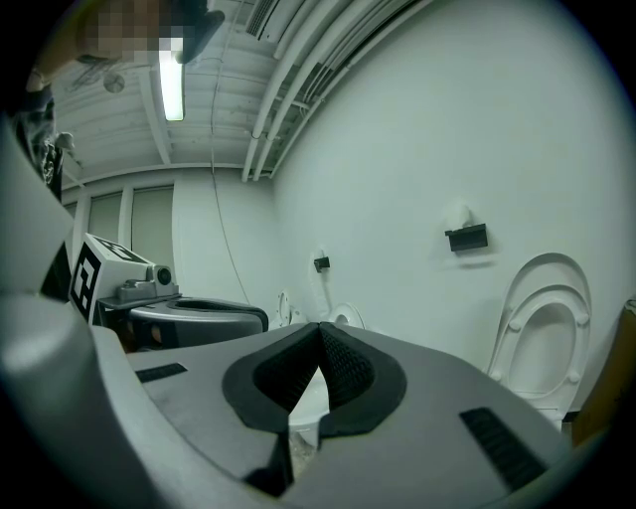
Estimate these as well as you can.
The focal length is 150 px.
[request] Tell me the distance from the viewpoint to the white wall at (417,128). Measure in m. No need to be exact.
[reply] 0.6
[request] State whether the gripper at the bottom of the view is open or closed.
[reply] Slightly open
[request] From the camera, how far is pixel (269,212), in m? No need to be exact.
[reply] 2.3
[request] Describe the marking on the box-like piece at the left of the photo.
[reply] It has a bold black-and-white pattern of square, blocky shapes, like a fiducial marker.
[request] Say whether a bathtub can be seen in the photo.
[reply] No, there is no bathtub in view.
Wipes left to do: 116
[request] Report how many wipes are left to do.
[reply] 116 wipes
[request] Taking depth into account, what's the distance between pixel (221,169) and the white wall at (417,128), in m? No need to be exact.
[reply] 2.6
